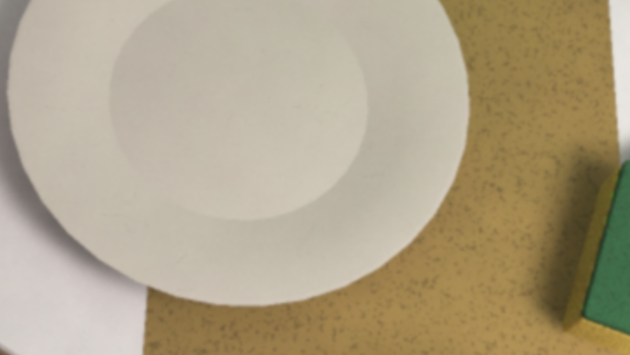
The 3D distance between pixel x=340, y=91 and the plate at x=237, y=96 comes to 6.2 cm.
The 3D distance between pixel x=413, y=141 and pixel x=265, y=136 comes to 8.7 cm.
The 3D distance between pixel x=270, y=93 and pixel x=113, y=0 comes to 11.0 cm.
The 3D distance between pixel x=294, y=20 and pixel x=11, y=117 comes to 18.4 cm.
